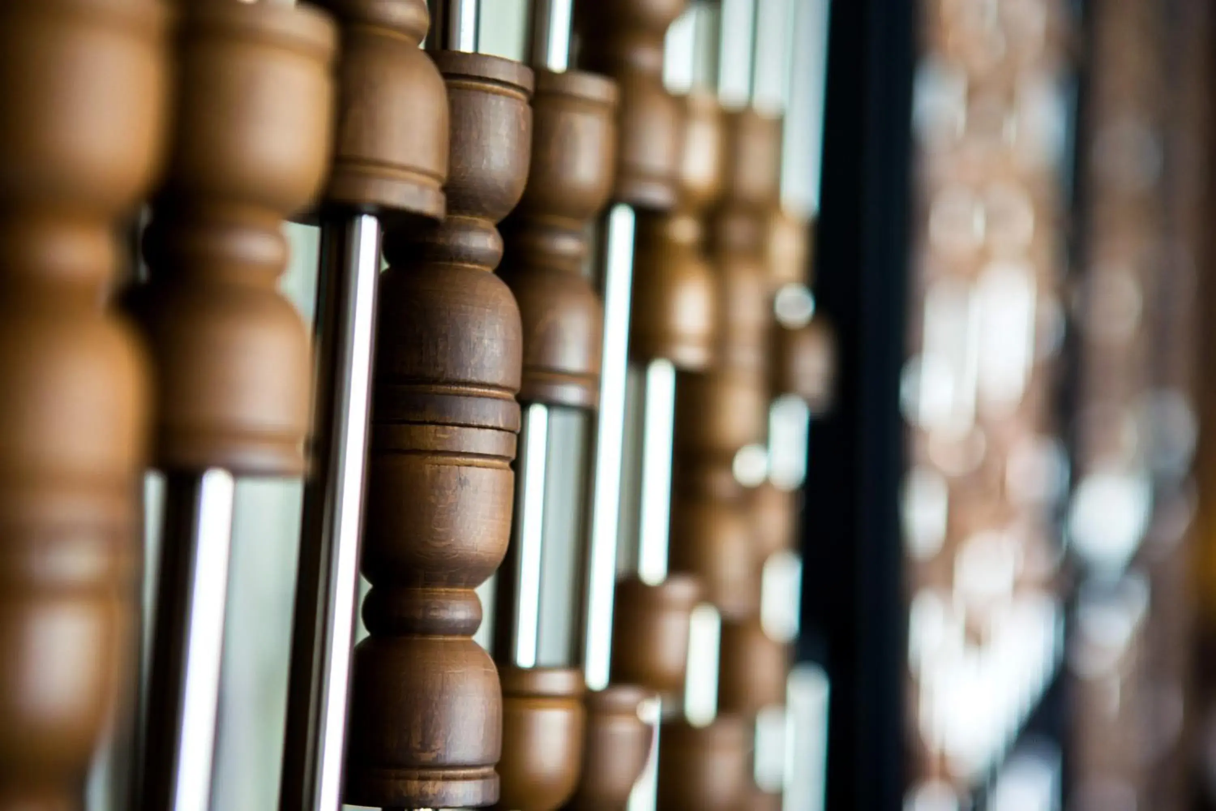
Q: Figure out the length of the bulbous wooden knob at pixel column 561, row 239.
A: 0.118 metres.
